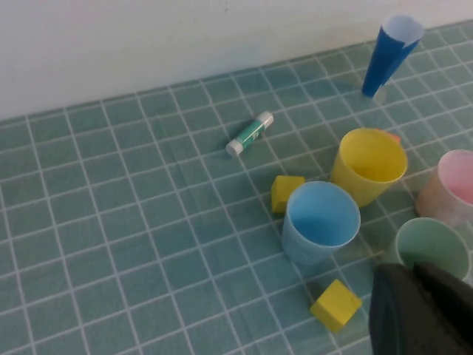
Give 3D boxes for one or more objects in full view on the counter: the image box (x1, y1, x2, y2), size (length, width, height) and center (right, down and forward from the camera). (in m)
- yellow cube: [310, 280, 361, 333], [0.038, 0.036, 0.037], [0.103, 0.140, 0.481] m
- blue cup: [282, 181, 361, 266], [0.075, 0.074, 0.083], [0.086, 0.059, 0.504] m

